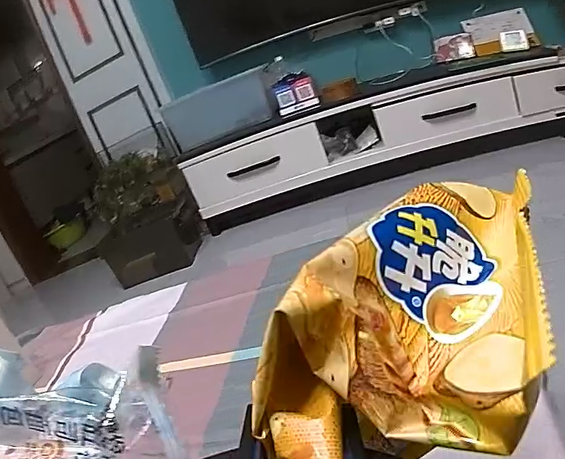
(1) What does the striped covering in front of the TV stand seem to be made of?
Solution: fabric
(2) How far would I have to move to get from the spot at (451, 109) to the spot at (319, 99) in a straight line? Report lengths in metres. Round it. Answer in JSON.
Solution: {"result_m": 0.5}
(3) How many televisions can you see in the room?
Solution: one
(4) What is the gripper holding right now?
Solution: a yellow snack bag
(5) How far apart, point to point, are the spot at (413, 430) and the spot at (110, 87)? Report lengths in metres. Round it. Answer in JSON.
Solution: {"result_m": 2.4}
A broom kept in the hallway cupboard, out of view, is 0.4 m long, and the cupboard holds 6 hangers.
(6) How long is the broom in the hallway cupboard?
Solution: 0.4 m
